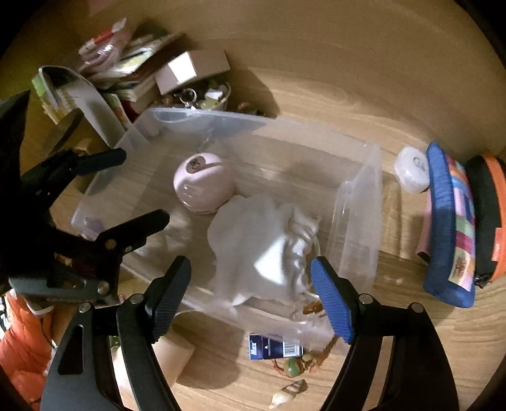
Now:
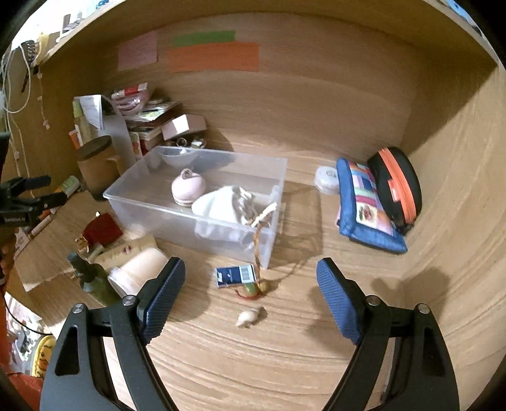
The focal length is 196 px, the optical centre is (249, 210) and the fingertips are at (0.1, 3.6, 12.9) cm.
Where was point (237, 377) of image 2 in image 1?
out of view
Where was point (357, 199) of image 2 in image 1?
[456, 242]
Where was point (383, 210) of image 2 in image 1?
[474, 258]
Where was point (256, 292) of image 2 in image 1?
[299, 371]
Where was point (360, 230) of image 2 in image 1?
[449, 291]
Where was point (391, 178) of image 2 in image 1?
[501, 225]
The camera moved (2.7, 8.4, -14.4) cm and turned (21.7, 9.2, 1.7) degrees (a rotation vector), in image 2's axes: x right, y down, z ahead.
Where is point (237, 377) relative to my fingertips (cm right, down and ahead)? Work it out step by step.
In image 1: out of view, so can't triangulate
Depth ≈ 14.6 cm
Right of the camera ≈ -1.3 cm
Down from the camera ≈ 17.3 cm
Offset = (right, down, depth) - fingertips = (-1.3, 17.3, 14.6) - (0.1, 3.6, 12.9) = (-1.4, 13.7, 1.7) cm
Between the fingers? no
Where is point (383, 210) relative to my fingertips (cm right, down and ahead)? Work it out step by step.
In image 1: (474, 258)
Lens distortion: too large to triangulate
Depth ≈ 25.3 cm
Right of the camera ≈ 20.7 cm
Down from the camera ≈ 0.1 cm
Offset = (right, down, depth) - fingertips = (20.7, 0.1, 25.3) - (0.1, 3.6, 12.9) = (20.6, -3.5, 12.4) cm
Between the fingers? no
